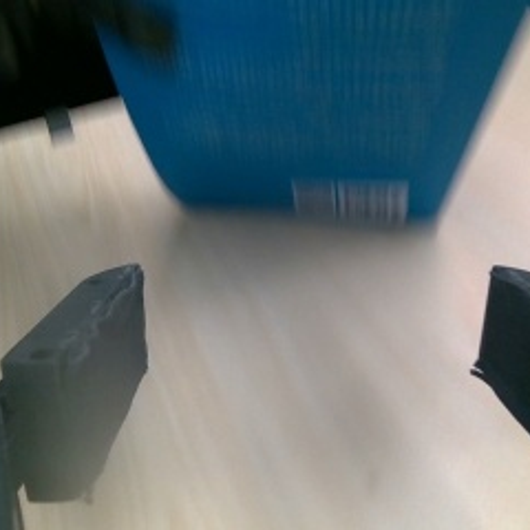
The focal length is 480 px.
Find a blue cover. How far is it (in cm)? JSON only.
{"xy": [305, 113], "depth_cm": 25.0}
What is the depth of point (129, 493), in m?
0.20
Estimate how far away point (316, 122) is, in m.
0.25
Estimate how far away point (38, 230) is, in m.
0.33
